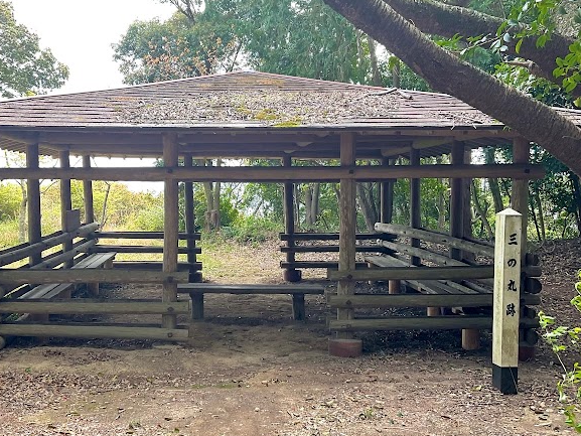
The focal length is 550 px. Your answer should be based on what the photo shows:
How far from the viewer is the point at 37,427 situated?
4.50m

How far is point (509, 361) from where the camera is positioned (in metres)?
5.17

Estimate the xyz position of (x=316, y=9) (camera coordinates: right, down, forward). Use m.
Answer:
(0.66, -5.30, 13.91)

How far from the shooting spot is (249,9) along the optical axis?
14.9m

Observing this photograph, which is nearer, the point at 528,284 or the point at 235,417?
the point at 235,417

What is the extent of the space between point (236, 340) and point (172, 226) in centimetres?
172

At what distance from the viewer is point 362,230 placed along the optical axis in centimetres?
2059

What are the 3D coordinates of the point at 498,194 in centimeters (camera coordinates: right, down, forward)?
(517, -58, 1401)

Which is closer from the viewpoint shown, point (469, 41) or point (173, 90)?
point (469, 41)

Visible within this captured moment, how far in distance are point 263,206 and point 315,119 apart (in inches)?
641

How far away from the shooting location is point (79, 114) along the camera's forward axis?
649 centimetres

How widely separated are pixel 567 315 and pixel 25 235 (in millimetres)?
15558

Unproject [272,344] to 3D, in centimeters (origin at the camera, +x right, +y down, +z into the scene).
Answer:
(-23, 159, 695)

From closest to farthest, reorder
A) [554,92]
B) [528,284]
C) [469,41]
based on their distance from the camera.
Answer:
[469,41] < [528,284] < [554,92]

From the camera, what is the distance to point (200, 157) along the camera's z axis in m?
10.1

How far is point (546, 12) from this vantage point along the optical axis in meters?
3.16

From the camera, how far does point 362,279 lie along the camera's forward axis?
6.44 meters

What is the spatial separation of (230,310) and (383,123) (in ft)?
13.9

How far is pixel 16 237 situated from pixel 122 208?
6.34m

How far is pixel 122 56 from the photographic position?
2154 cm

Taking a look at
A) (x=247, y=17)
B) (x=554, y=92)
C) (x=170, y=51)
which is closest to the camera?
(x=554, y=92)

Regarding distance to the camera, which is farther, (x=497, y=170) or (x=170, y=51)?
(x=170, y=51)

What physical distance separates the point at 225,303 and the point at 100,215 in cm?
1508
